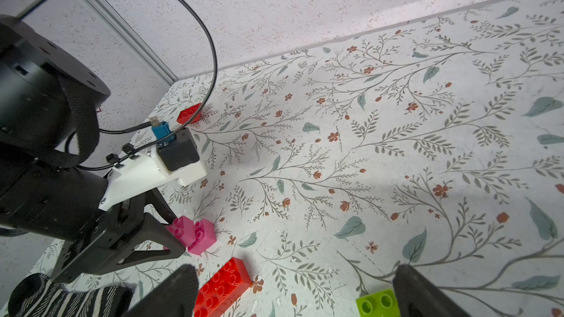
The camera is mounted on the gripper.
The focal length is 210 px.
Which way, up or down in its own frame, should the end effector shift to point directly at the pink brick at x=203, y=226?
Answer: Down.
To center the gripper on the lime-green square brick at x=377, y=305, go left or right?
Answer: Right.
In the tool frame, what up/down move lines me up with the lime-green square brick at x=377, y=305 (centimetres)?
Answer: 9 centimetres down.
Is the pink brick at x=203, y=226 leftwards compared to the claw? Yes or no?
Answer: Yes.
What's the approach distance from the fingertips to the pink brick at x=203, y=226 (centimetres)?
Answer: 15 centimetres.
